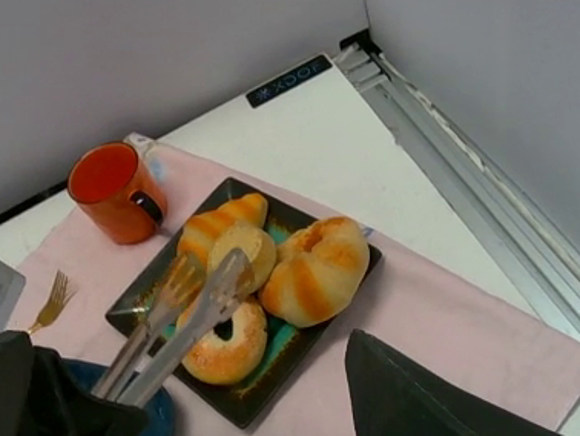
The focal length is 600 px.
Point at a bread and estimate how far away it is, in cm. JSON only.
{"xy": [312, 286], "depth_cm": 50.2}
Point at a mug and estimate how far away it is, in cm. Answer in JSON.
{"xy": [114, 188], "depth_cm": 67.8}
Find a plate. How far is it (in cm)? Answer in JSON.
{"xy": [240, 402], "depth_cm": 52.8}
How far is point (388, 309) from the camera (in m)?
0.54
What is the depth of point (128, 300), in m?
0.63
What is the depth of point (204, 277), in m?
0.57
